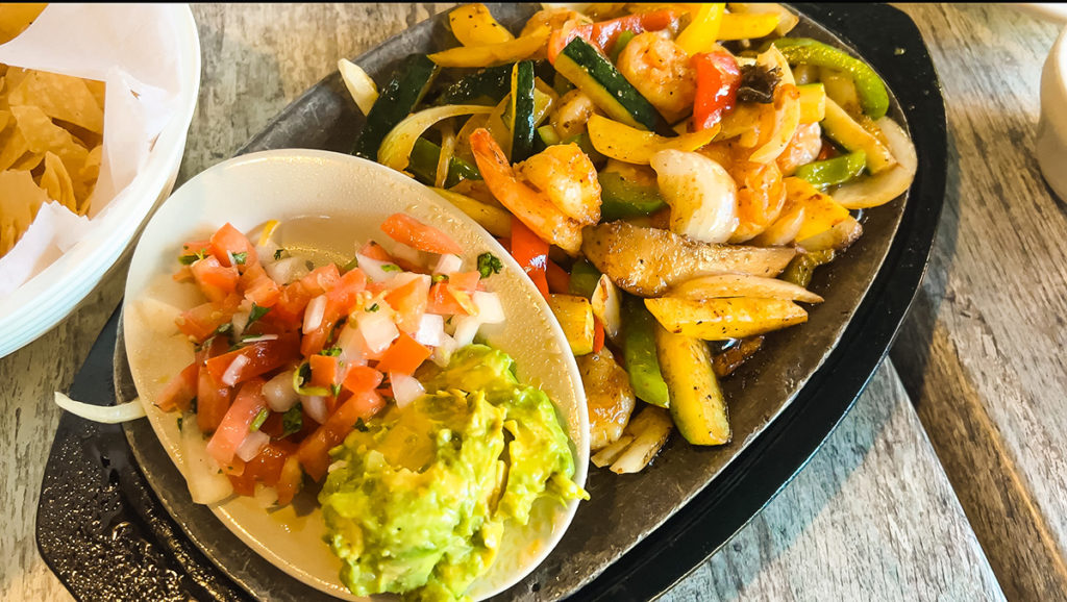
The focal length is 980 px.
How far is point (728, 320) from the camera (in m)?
0.321
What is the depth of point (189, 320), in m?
0.302
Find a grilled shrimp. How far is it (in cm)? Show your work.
Location: (524, 196)
Edge pixels: (471, 142), (578, 250)
Apparent size = √((578 - 471)² + (250 - 142)²) = 152 px
Physical size ≈ 5.0 cm
Depth = focal length · physical size / apparent size = 980 · 5.0 / 152 = 32.2 cm
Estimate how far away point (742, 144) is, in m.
0.342
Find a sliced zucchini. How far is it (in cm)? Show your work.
Location: (693, 389)
Edge pixels: (658, 324), (714, 444)
Apparent size = √((714 - 658)² + (444 - 324)²) = 132 px
Physical size ≈ 4.3 cm
Depth = focal length · physical size / apparent size = 980 · 4.3 / 132 = 31.9 cm
